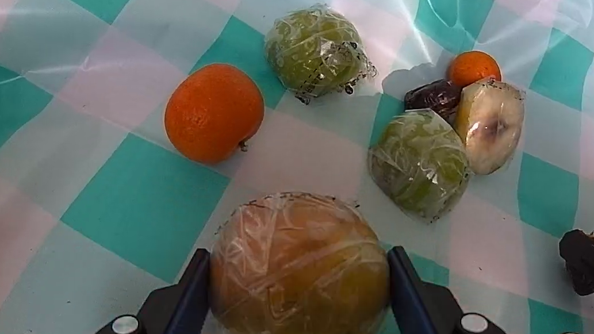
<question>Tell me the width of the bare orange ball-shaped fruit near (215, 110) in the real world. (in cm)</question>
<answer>4.3</answer>
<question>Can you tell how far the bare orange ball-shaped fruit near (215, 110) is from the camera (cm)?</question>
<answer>13.6</answer>
